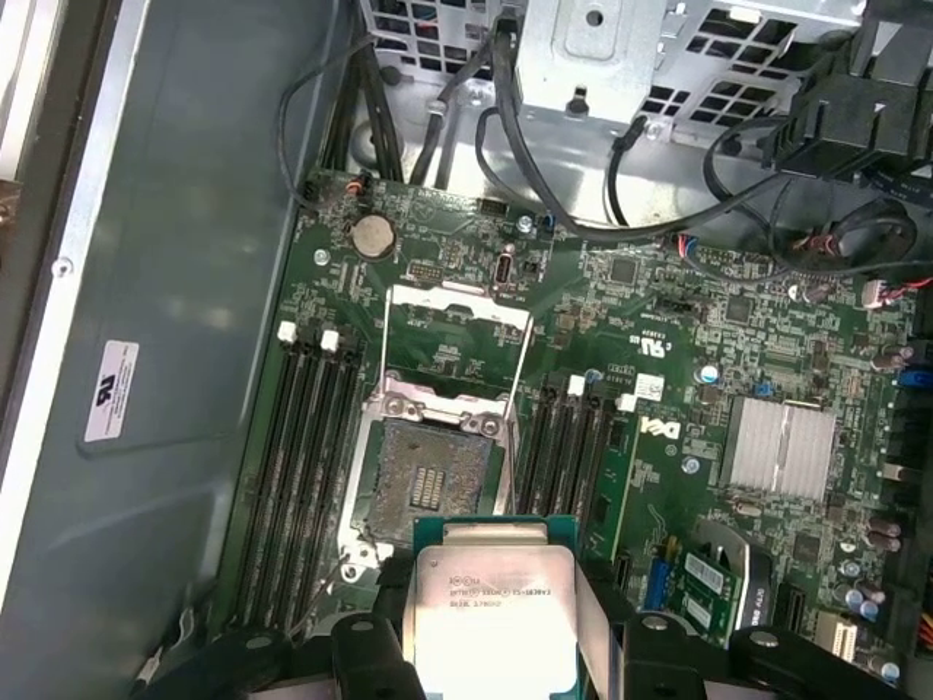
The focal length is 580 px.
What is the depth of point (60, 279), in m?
0.134
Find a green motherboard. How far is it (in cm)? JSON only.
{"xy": [662, 371], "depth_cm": 27.8}
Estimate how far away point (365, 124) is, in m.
0.304
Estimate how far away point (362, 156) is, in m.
0.303
